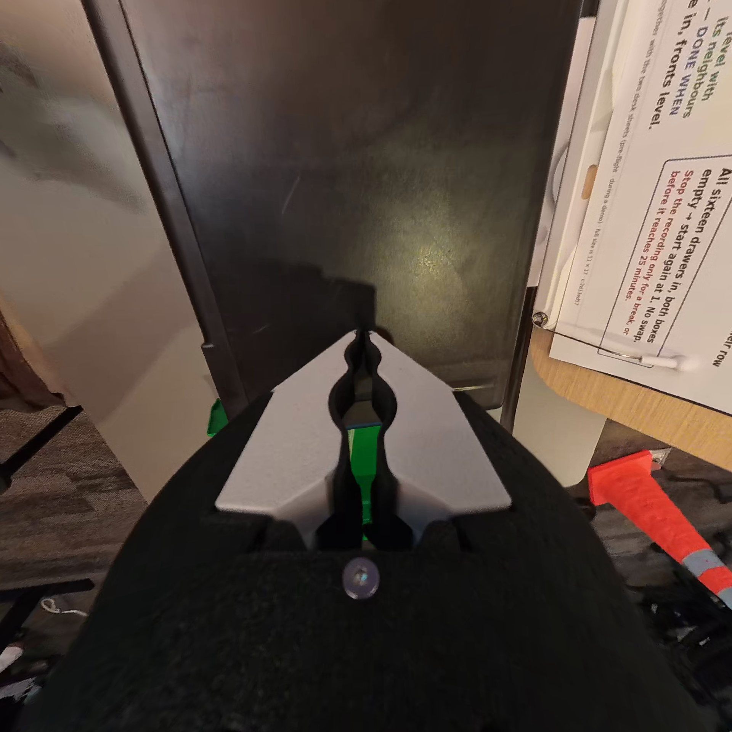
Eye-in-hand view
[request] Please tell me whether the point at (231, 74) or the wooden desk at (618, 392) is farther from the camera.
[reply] The wooden desk at (618, 392)
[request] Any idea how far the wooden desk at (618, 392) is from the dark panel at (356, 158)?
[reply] 0.257 m
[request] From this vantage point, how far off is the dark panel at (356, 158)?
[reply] 0.117 m
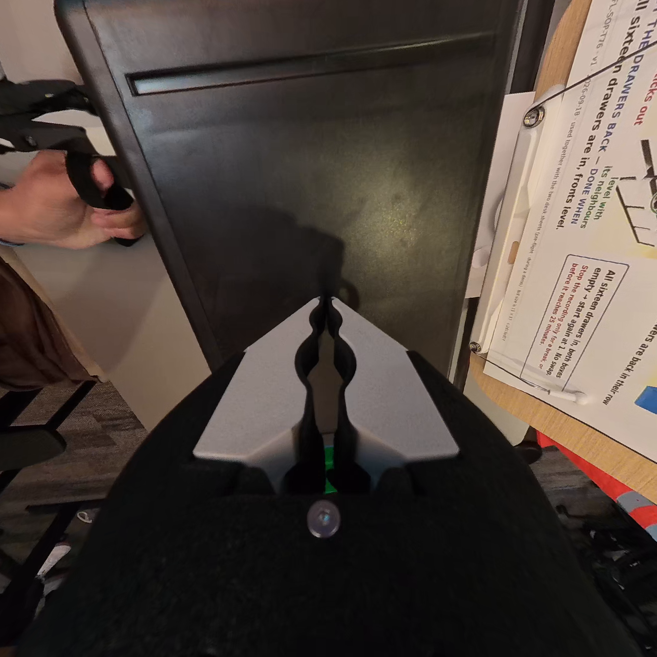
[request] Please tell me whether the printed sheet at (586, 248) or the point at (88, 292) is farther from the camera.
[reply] The point at (88, 292)
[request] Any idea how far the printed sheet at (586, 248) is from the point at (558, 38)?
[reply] 0.132 m
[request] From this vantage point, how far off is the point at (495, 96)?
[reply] 0.110 m
